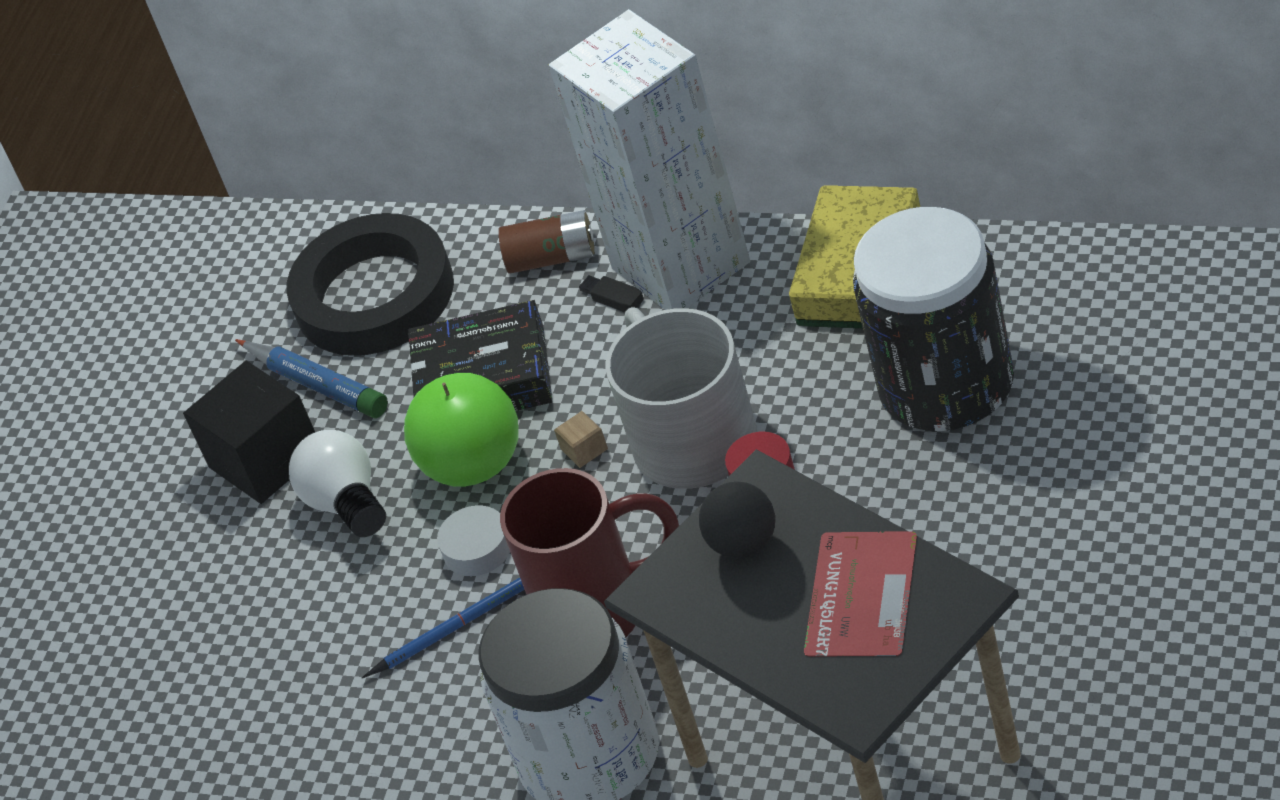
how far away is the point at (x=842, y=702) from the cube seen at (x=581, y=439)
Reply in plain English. Straight line: 0.40 m.
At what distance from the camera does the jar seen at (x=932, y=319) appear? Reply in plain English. It's 1.92 m away.
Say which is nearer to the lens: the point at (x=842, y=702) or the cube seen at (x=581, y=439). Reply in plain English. The point at (x=842, y=702) is nearer.
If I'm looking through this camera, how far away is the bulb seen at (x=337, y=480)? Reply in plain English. Somewhere near 2.03 m.
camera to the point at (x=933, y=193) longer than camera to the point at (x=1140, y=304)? Yes
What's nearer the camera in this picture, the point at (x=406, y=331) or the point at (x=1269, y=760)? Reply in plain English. That's the point at (x=1269, y=760).
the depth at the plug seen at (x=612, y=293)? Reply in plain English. Estimated at 2.14 m.
